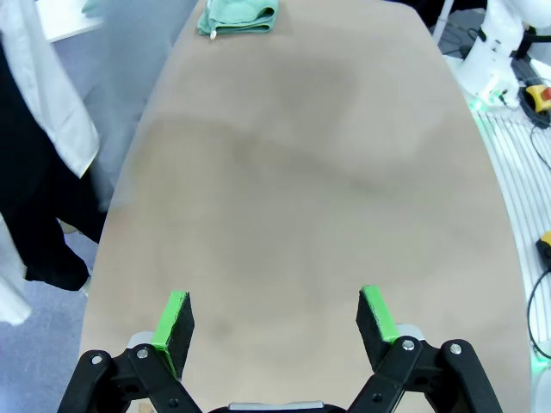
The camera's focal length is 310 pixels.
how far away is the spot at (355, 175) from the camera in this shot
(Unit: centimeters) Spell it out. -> forty-two centimetres
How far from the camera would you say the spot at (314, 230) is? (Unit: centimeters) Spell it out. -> thirty-nine centimetres
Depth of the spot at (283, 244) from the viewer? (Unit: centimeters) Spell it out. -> thirty-eight centimetres
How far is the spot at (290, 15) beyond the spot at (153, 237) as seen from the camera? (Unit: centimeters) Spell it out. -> twenty-five centimetres
